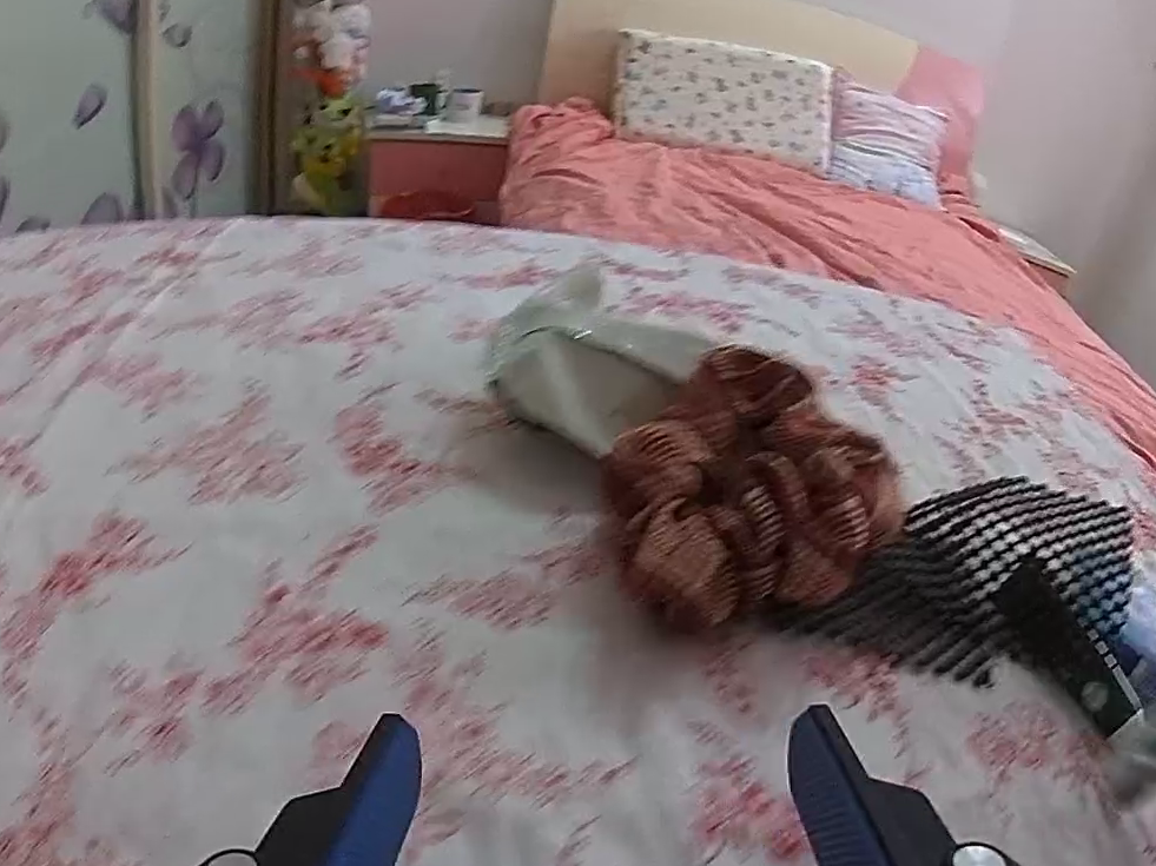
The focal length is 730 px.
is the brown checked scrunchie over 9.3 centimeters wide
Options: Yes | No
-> No
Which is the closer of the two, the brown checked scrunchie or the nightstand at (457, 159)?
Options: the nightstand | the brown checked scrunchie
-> the brown checked scrunchie
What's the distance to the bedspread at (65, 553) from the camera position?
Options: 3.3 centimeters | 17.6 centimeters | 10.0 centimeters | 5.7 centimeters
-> 17.6 centimeters
